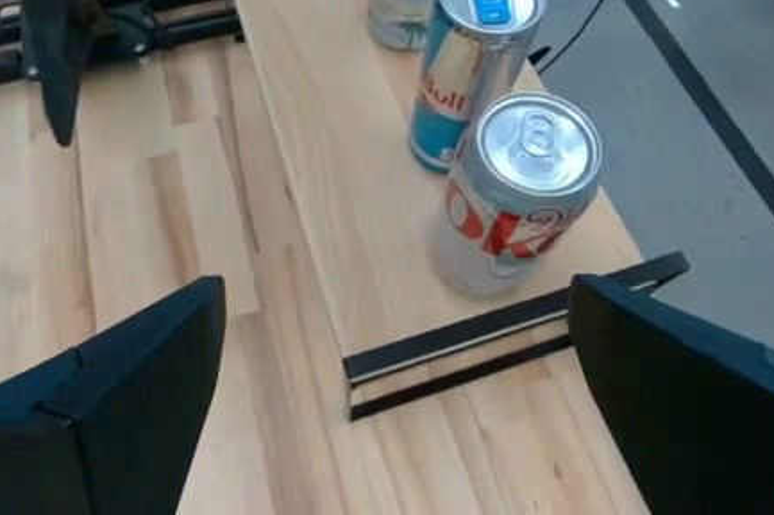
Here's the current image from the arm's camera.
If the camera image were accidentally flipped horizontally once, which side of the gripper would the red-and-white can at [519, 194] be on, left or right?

Left.

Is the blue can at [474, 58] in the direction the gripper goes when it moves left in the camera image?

No.

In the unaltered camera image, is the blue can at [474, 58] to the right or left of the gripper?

Right.

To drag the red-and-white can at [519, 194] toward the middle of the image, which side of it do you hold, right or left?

Left.

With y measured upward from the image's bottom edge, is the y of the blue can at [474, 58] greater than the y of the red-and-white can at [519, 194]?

Yes.

